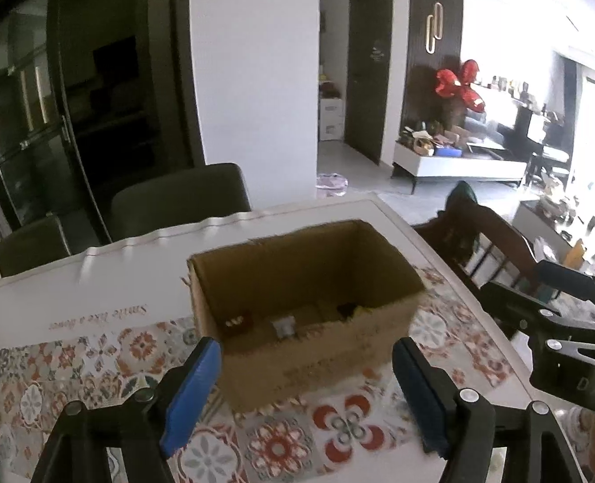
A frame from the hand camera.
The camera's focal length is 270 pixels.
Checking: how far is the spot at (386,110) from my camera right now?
About 241.7 centimeters from the camera.
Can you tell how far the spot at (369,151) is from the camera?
Close to 296.8 centimeters.
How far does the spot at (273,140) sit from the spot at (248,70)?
39.3 centimeters
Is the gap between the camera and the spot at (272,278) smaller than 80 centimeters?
Yes
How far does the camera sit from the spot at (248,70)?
107.9 centimeters or so.
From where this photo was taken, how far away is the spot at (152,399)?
It's about 6.8 centimeters away.
